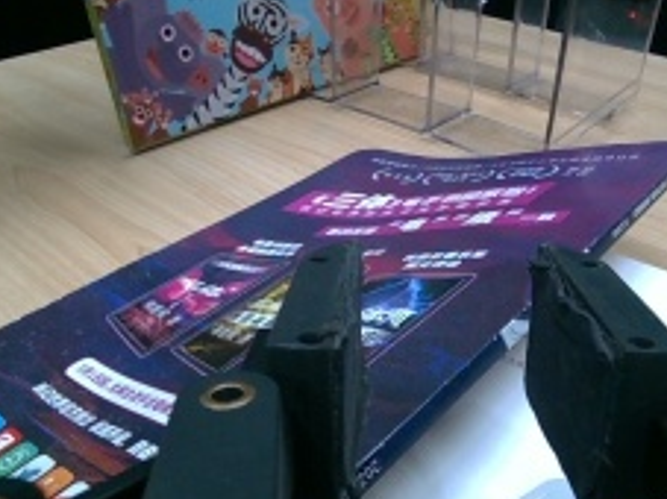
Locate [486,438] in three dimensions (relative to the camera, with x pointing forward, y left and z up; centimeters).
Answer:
(16.1, -4.0, -4.9)

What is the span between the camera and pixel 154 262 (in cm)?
29.3

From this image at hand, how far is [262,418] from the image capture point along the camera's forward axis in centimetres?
6.9

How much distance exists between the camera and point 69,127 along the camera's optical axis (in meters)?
0.43

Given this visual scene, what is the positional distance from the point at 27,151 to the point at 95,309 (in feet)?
0.62

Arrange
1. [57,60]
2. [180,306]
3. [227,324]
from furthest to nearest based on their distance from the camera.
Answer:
[57,60] > [180,306] > [227,324]

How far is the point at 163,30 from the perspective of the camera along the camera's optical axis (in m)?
0.38

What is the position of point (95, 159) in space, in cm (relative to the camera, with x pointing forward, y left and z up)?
(39.5, 14.0, 5.3)

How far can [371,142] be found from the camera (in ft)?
1.32

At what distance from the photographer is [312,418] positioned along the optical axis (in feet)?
0.25

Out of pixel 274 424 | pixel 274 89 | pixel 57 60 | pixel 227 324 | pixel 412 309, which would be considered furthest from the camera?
pixel 57 60

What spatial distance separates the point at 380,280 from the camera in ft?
0.70

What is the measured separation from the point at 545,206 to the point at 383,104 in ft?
0.77

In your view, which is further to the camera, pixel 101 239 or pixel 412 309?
pixel 101 239

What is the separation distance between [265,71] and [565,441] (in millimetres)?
383

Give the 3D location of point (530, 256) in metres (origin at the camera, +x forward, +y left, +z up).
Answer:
(0.196, -0.062, -0.002)

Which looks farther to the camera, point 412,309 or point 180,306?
point 180,306

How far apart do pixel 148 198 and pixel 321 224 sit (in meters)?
0.11

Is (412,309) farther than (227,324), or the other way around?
(227,324)

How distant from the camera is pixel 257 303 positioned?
24.1cm

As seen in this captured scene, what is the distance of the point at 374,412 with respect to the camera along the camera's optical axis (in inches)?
5.59

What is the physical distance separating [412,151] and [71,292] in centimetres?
20.9

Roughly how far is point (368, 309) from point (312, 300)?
0.357ft
